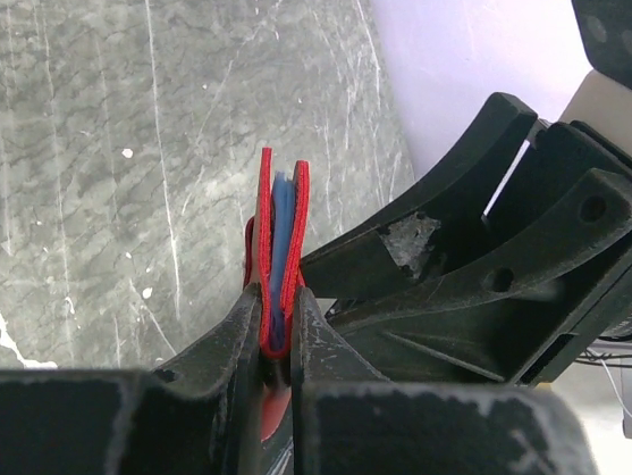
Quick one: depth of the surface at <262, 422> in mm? Around 128 mm
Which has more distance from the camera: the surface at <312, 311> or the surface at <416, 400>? The surface at <312, 311>
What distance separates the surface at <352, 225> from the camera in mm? Around 540 mm
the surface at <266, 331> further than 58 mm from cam Yes
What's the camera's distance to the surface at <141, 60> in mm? Around 309 mm
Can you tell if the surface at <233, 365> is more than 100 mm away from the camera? No
